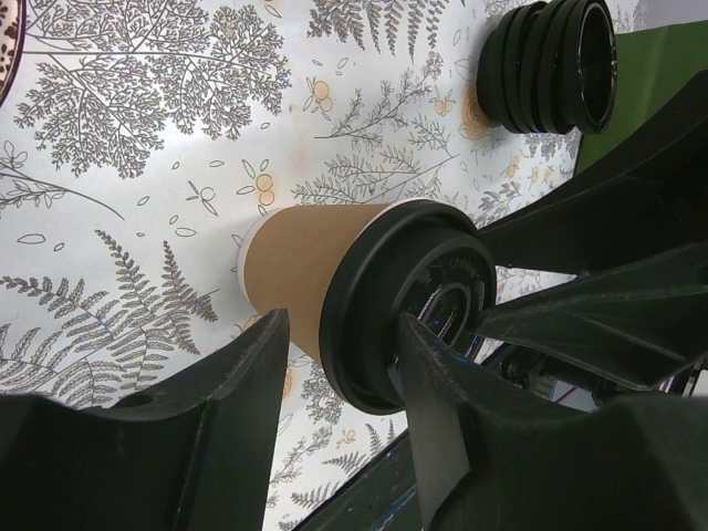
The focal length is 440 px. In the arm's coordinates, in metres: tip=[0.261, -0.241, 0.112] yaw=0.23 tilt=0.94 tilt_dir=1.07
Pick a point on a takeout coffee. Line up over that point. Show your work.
Takeout coffee: at (347, 266)
Going straight down, the gripper lands at: (341, 321)
Gap right in the image ≈ -0.001 m
Gap up in the image ≈ 0.021 m
Image right, in the arm's axes = (cos(yaw), sin(yaw)) = (cos(0.23), sin(0.23)) = (0.974, 0.228)
Image up, in the arm's axes = (-sin(yaw), cos(yaw)) = (-0.228, 0.974)
Move = gap right · image right + gap up · image up = -0.001 · (0.974, 0.228) + 0.021 · (-0.228, 0.974) = (-0.006, 0.020) m
New position = tip + move = (0.261, -0.241) + (-0.006, 0.020) = (0.255, -0.221) m
Distance to move = √((-0.006)² + 0.020²) = 0.021 m
Lined up already (within 0.02 m)? 0.021 ≥ 0.02, so no
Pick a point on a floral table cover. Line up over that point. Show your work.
Floral table cover: at (163, 122)
Going straight down, the gripper lands at: (341, 321)
Gap right in the image ≈ -0.020 m
Gap up in the image ≈ 0.071 m
Image right, in the arm's axes = (cos(yaw), sin(yaw)) = (cos(0.23), sin(0.23)) = (0.974, 0.228)
Image up, in the arm's axes = (-sin(yaw), cos(yaw)) = (-0.228, 0.974)
Move = gap right · image right + gap up · image up = -0.020 · (0.974, 0.228) + 0.071 · (-0.228, 0.974) = (-0.036, 0.065) m
New position = tip + move = (0.261, -0.241) + (-0.036, 0.065) = (0.225, -0.176) m
Distance to move = √((-0.036)² + 0.065²) = 0.074 m
Lined up already (within 0.02 m)? 0.074 ≥ 0.02, so no
